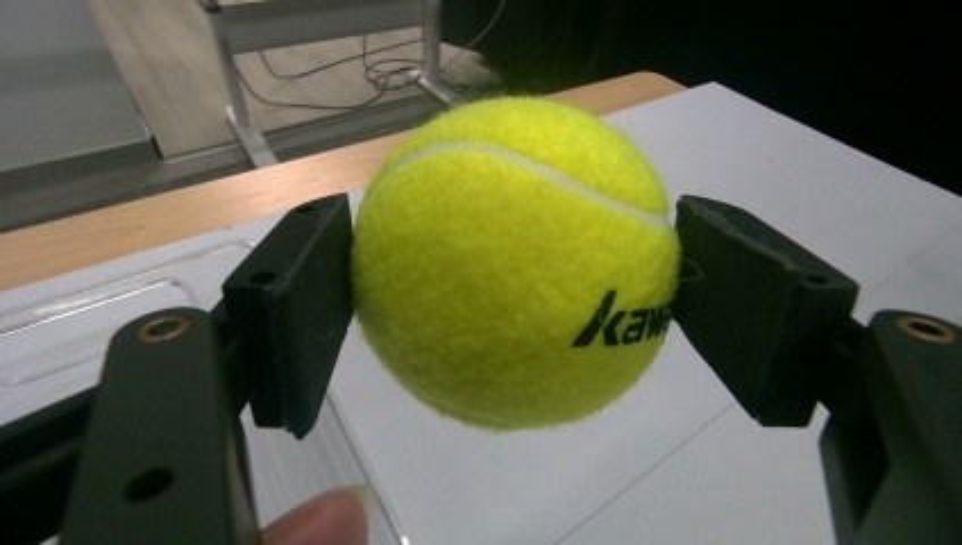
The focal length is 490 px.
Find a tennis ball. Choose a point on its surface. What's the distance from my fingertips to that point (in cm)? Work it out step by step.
Where the fingertips would meet: at (502, 251), depth ≈ 10.8 cm
Tennis ball: at (516, 260), depth ≈ 6.6 cm
Forward = object depth - fingertip depth = 6.6 - 10.8 = -4.2 cm
Right of the fingertips ≈ 0.0 cm
Down from the fingertips ≈ 0.3 cm
Straight-line distance = √(forward² + right² + down²) = √((-4.2)² + 0.0² + 0.3²) = 4.2 cm
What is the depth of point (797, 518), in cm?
24.1
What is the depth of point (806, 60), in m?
1.13
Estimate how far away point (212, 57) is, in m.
2.25
